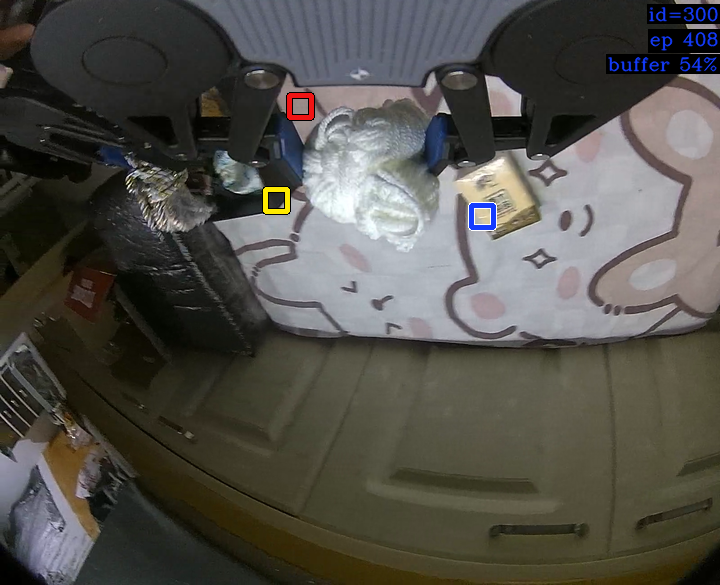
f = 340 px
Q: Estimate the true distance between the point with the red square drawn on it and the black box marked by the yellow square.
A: about 9.7 cm
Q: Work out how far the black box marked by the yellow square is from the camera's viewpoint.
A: about 31.3 cm
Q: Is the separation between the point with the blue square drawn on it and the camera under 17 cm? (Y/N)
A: N
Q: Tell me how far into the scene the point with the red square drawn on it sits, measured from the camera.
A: about 30.5 cm
